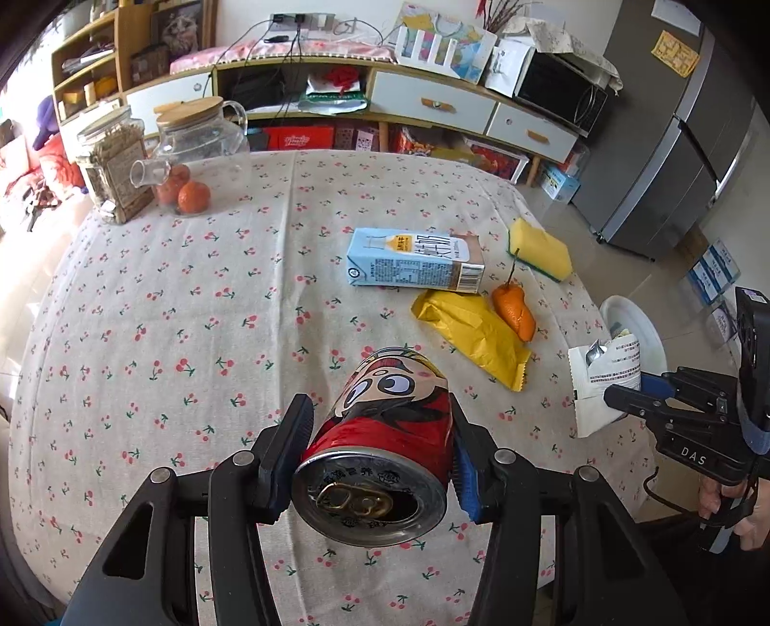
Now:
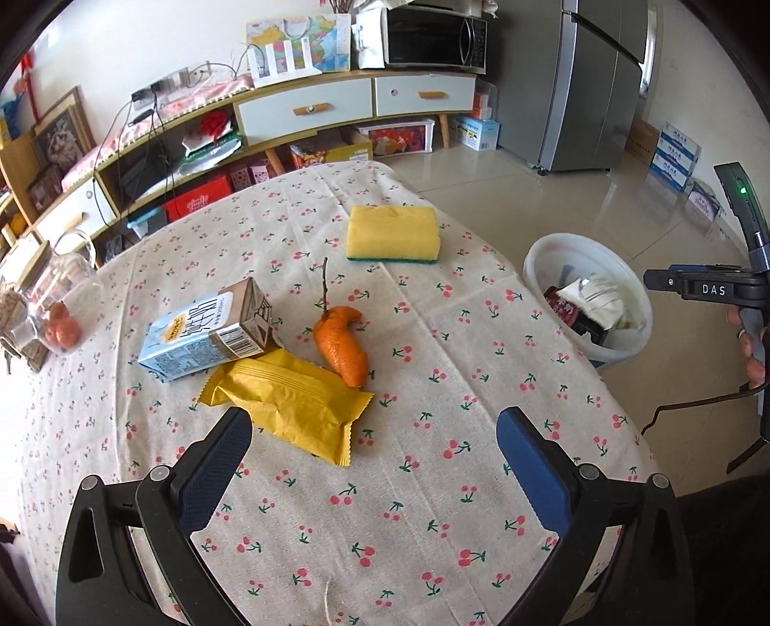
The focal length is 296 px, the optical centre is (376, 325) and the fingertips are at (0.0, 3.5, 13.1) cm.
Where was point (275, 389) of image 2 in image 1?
[483, 323]
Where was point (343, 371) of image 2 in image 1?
[521, 328]
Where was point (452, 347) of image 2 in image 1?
[569, 341]
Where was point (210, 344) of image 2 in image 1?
[447, 270]
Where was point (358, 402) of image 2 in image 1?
[525, 353]
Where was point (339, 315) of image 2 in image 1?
[520, 290]
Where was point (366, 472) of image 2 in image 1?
[522, 401]
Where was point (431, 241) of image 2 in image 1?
[566, 267]
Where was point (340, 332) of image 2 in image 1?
[521, 302]
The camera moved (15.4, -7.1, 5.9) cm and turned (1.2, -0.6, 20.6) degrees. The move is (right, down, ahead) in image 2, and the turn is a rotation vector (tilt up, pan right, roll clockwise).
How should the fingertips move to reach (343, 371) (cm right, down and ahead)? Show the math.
Match in image 1: (521, 328)
Lens distortion: too large to triangulate
Depth ≈ 19.3 cm
Right of the camera = (x - centre x) * depth / focal length = (343 - 376) * 19.3 / 296 = -2.2 cm
Down from the camera = (y - centre y) * depth / focal length = (371 - 325) * 19.3 / 296 = 3.0 cm
From the fingertips = (right, down, depth) - fingertips = (-2.2, 3.0, 19.3) - (0.0, 3.5, 13.1) = (-2.2, -0.5, 6.2) cm
Would the fingertips close on that exact spot? no
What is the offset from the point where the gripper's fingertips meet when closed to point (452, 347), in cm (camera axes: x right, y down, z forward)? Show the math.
Match in image 1: (569, 341)
Lens distortion: too large to triangulate
Depth ≈ 22.1 cm
Right of the camera = (x - centre x) * depth / focal length = (452 - 376) * 22.1 / 296 = 5.7 cm
Down from the camera = (y - centre y) * depth / focal length = (347 - 325) * 22.1 / 296 = 1.6 cm
From the fingertips = (right, down, depth) - fingertips = (5.7, 1.6, 22.1) - (0.0, 3.5, 13.1) = (5.7, -1.9, 9.0) cm
Would the fingertips close on that exact spot? no
